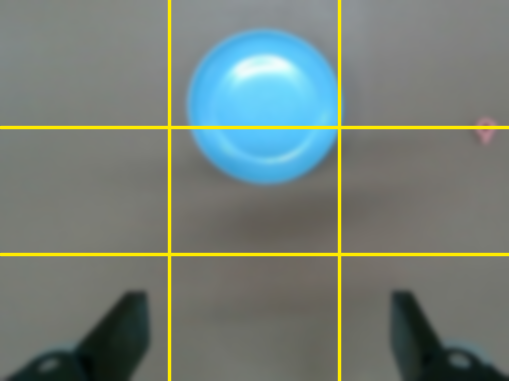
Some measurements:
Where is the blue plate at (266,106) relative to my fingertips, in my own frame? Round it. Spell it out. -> One inch to the left / three inches up / fifteen inches forward
